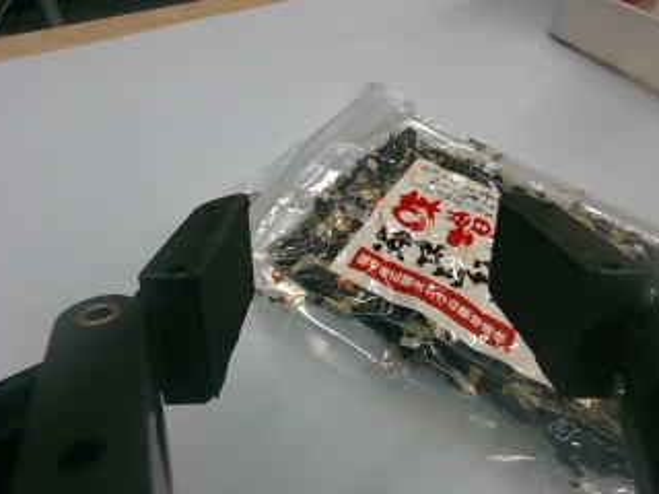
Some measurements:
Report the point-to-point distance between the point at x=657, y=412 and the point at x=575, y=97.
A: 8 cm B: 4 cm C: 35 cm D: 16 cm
C
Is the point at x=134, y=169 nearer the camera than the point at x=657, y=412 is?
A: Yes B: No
B
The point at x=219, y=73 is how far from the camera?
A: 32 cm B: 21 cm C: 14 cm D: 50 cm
A
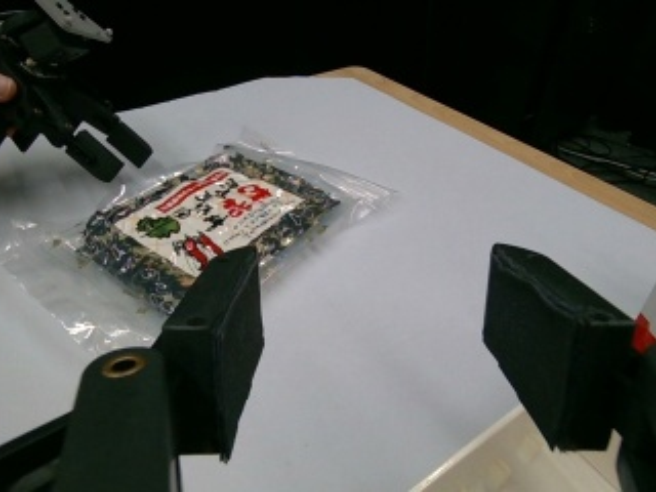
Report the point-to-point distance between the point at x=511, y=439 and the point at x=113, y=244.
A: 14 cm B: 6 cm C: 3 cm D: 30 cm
D
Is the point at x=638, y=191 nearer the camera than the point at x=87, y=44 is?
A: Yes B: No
B
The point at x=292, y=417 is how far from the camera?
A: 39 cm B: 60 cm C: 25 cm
C
